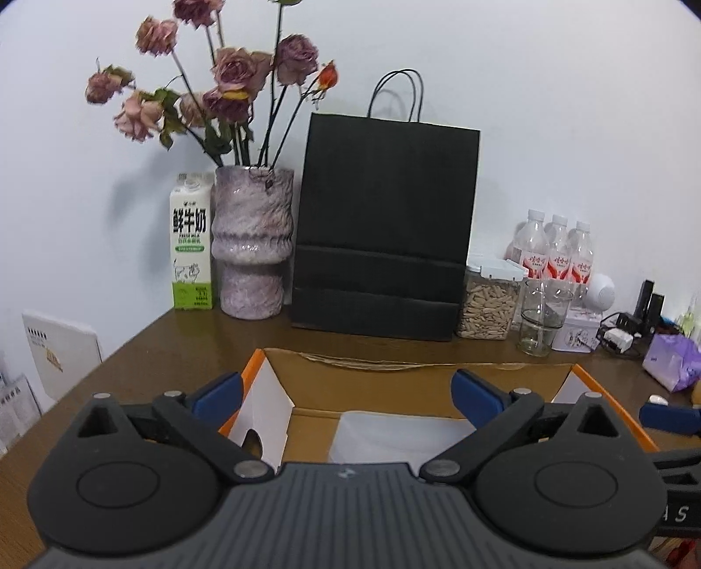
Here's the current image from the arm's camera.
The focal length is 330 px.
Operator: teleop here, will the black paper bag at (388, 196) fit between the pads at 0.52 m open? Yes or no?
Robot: Yes.
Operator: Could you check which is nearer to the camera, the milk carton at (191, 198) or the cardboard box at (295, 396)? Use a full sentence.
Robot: The nearer to the camera, of the milk carton at (191, 198) and the cardboard box at (295, 396), is the cardboard box.
